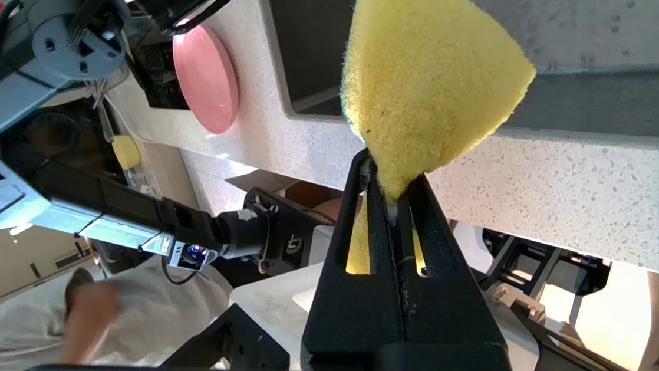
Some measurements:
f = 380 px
1. Please determine how far apart the spot at pixel (x=213, y=136) and the spot at pixel (x=537, y=190) are. Answer in cm.
The distance of the spot at pixel (x=213, y=136) from the spot at pixel (x=537, y=190) is about 67.8 cm.
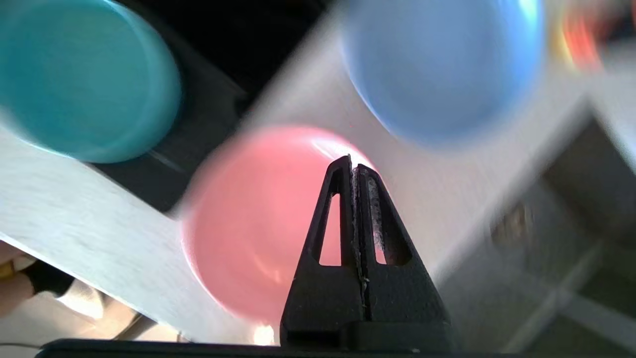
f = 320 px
2. Please determine how far apart the spot at pixel (x=38, y=226) and the spot at pixel (x=133, y=69) are. Answer in cm.
The distance of the spot at pixel (x=38, y=226) from the spot at pixel (x=133, y=69) is about 19.8 cm.
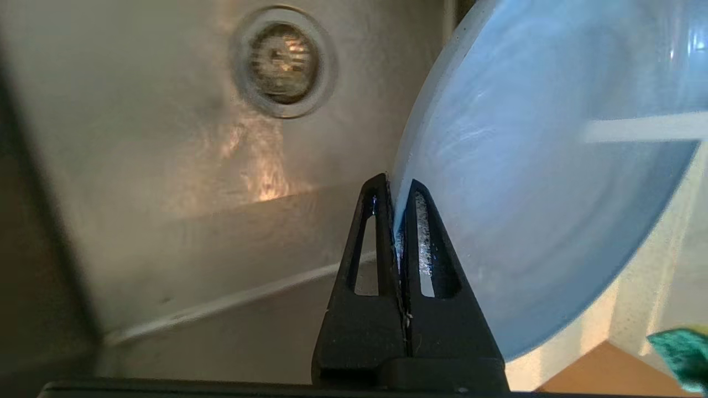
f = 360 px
3. Please determine how far apart the spot at pixel (x=115, y=321) and the spot at pixel (x=317, y=120) are. Answer in cm.
The distance of the spot at pixel (x=115, y=321) from the spot at pixel (x=317, y=120) is about 30.8 cm.
